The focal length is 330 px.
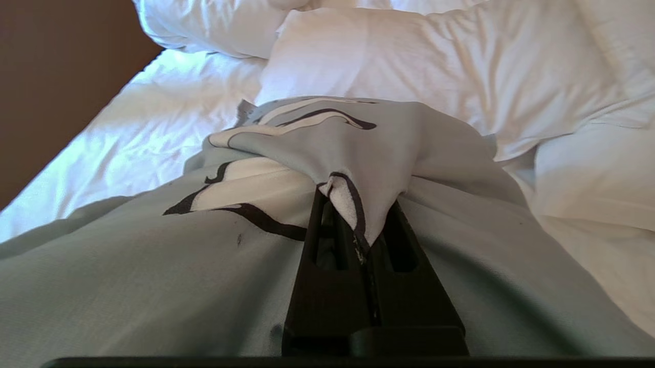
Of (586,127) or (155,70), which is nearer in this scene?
(586,127)

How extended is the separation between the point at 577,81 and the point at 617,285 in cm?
35.9

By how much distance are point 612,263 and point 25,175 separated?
205.6 cm

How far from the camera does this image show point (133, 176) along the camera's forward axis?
0.738m

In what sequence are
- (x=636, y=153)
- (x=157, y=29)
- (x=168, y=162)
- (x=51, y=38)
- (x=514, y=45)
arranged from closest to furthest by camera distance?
1. (x=636, y=153)
2. (x=514, y=45)
3. (x=168, y=162)
4. (x=157, y=29)
5. (x=51, y=38)

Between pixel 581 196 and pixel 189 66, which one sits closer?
pixel 581 196

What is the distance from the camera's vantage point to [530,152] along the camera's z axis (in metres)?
0.680

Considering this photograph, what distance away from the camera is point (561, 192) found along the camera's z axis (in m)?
0.557

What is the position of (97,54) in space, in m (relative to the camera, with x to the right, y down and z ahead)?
(-1.163, -0.662, 1.647)

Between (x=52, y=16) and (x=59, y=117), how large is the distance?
1.451 ft

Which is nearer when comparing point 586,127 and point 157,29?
point 586,127

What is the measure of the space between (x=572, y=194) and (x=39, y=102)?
1.980m

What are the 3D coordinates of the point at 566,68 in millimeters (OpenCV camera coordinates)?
(440, -215, 599)

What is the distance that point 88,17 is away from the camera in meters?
1.546

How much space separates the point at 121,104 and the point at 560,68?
1.052 meters

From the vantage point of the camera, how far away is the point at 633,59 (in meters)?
0.589

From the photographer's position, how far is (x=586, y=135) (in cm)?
57.9

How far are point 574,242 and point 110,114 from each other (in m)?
1.113

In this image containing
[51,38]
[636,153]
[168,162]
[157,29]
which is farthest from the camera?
[51,38]

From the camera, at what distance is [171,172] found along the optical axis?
733 millimetres

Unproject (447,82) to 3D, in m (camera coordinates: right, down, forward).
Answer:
(0.237, -0.205, 0.651)

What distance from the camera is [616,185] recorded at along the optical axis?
0.532m

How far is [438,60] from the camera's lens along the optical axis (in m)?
0.661
